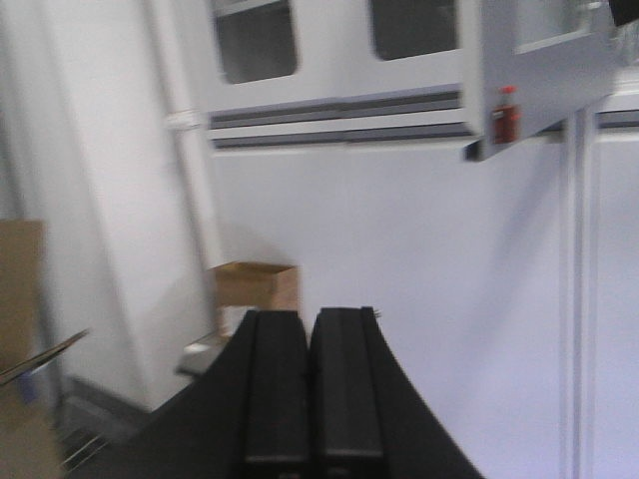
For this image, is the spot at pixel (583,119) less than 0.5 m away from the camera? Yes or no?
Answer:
no
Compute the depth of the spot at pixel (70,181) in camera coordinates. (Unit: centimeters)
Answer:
Somewhere near 139.7 cm.
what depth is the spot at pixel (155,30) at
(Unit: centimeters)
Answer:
Maybe 142.6 cm.
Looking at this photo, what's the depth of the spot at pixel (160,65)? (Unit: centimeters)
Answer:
Its depth is about 145.2 cm.
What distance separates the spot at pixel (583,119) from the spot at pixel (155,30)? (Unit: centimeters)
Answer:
I'd say 113.8 cm.
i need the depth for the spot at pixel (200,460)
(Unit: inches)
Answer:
The camera is 2.7 in from the spot at pixel (200,460).
